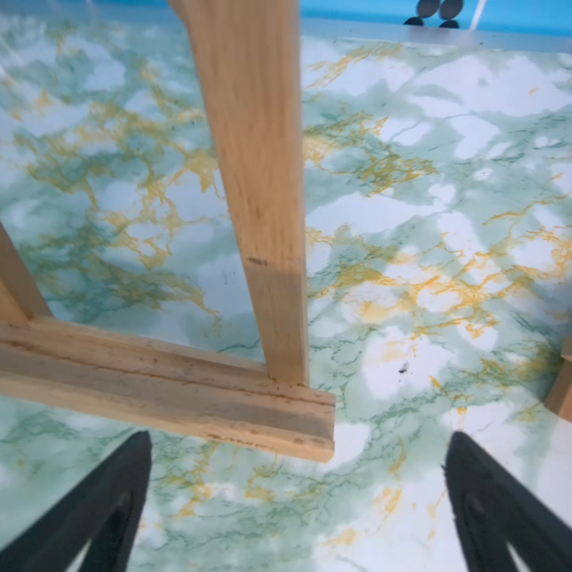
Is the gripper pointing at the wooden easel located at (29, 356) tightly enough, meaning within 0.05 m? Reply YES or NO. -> NO.
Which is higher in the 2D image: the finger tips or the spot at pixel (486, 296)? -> The spot at pixel (486, 296) is higher in the 2D image.
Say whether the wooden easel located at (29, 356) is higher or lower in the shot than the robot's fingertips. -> In the shot, the wooden easel located at (29, 356) appears higher than the robot's fingertips.
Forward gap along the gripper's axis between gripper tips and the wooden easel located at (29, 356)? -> To be level with the wooden easel located at (29, 356), the gripper must still advance 0.053 m.
